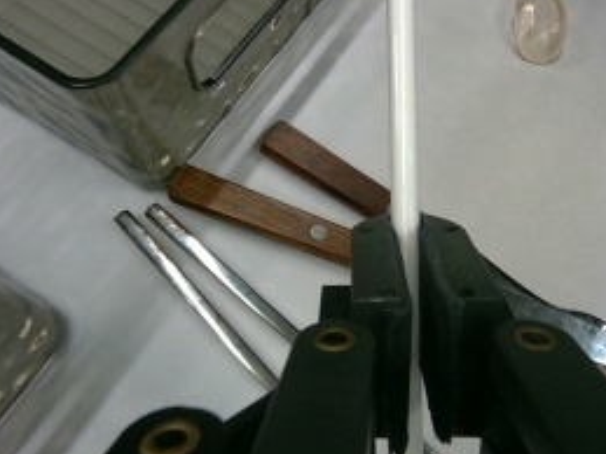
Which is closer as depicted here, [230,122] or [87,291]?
[87,291]

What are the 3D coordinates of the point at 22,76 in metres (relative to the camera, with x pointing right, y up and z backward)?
(-0.082, 0.045, -0.160)

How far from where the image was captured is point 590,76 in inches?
9.26

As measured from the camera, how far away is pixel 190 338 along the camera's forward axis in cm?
19.5

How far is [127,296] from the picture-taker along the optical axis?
20.0cm

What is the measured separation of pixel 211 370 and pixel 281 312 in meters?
0.033

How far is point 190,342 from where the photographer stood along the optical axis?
7.67 inches

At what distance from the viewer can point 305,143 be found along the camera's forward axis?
209 millimetres

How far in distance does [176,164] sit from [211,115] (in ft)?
0.079

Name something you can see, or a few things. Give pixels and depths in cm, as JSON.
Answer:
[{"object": "chopstick", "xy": [403, 118], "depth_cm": 9.1}]

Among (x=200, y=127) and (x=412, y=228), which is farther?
(x=200, y=127)

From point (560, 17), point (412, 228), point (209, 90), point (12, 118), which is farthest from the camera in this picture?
point (560, 17)

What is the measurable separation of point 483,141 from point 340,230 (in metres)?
0.082

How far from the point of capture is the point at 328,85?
23.0cm

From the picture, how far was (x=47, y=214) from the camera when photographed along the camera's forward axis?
0.210 meters

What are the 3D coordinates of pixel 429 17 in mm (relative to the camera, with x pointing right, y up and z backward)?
(62, 103, -244)

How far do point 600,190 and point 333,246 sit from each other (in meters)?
0.127

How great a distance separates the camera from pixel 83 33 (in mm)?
234
